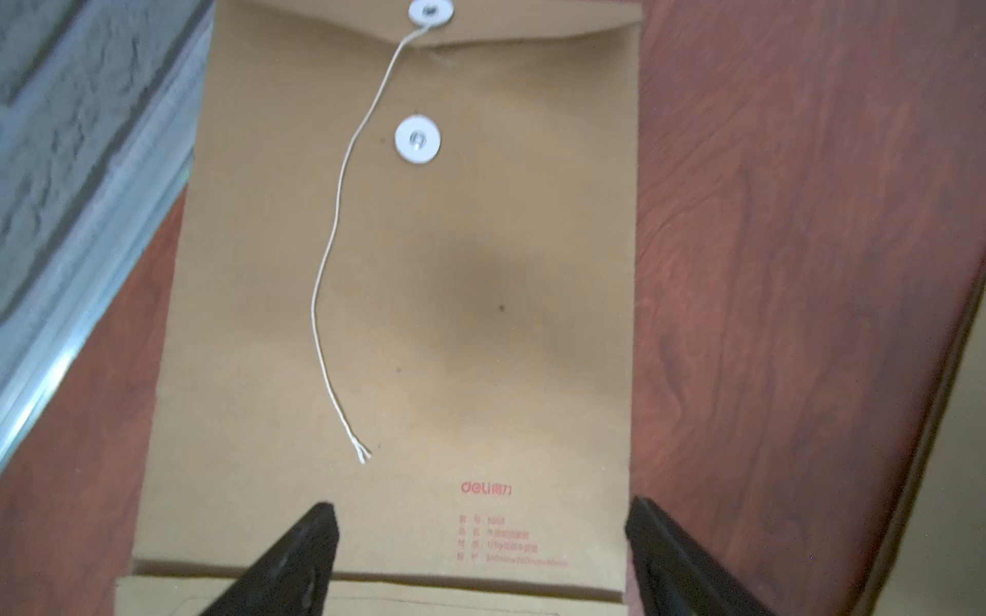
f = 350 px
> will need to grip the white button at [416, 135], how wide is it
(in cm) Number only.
2.5
